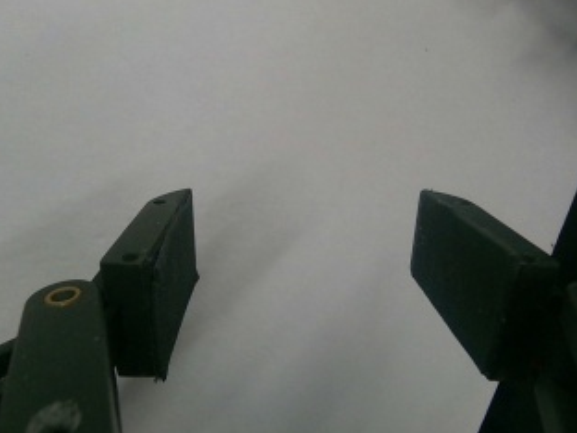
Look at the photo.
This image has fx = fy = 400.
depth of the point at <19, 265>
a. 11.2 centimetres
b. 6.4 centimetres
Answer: a
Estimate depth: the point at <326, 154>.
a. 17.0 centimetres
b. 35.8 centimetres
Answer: a
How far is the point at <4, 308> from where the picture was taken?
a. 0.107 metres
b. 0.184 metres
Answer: a
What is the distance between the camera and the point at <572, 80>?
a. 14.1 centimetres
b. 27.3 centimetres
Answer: b
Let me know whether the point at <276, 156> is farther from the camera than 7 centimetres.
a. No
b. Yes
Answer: b
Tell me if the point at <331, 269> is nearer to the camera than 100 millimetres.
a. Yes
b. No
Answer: b
